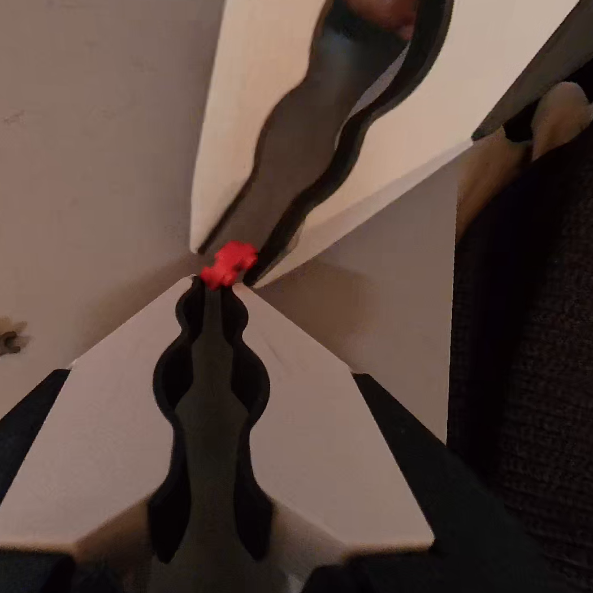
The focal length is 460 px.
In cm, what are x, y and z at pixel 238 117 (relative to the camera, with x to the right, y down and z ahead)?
(-1.5, -4.1, 10.8)

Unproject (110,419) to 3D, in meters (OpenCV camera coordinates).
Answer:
(-0.035, 0.023, 0.078)

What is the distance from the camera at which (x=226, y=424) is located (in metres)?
0.144

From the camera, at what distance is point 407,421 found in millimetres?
88

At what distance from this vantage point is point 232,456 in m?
0.143

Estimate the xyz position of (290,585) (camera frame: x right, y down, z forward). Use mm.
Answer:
(-3, 94, 142)

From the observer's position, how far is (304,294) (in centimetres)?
17.2

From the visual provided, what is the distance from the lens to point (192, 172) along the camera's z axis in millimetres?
160

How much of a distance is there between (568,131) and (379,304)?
222 millimetres

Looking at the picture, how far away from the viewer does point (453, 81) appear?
0.376 feet

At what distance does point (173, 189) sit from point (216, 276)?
1.90 inches

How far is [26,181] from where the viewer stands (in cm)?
13.0

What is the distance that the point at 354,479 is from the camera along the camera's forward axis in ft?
0.243

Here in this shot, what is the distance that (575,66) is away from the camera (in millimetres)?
120
